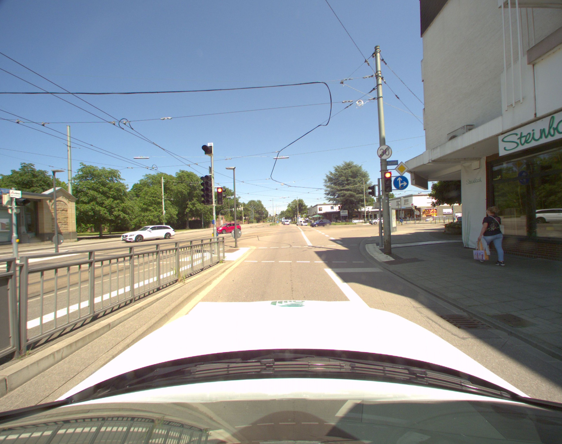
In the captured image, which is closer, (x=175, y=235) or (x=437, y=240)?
(x=437, y=240)

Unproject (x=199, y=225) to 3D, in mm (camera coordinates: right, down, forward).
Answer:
(-23358, 1267, 57288)

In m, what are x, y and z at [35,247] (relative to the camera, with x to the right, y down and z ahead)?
(-21.02, 2.18, 17.71)

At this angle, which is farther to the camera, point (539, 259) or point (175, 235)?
point (175, 235)

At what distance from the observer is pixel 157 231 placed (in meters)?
20.7

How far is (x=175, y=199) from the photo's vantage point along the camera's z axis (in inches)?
1904

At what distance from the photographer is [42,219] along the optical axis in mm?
19152

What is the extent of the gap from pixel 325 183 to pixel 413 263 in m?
60.8

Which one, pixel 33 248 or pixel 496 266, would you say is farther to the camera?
pixel 33 248

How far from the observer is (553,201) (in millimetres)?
6086

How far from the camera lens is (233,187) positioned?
1216 cm

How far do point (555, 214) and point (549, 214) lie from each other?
0.18 m

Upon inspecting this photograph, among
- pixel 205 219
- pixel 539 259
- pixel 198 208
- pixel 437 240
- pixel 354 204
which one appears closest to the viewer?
pixel 539 259

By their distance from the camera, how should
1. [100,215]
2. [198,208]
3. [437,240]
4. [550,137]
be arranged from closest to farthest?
1. [550,137]
2. [437,240]
3. [100,215]
4. [198,208]

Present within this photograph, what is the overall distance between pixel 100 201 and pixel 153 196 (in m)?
14.3

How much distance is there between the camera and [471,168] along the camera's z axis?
25.9 feet

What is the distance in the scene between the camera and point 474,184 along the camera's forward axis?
25.6ft

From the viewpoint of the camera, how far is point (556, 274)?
14.9 feet

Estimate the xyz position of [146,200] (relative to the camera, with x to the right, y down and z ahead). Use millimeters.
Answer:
(-24261, -3515, 36704)

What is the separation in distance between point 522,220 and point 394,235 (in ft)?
29.2

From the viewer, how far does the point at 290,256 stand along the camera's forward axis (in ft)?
29.4

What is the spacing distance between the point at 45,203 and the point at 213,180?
20737 mm

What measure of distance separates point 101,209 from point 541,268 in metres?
34.0
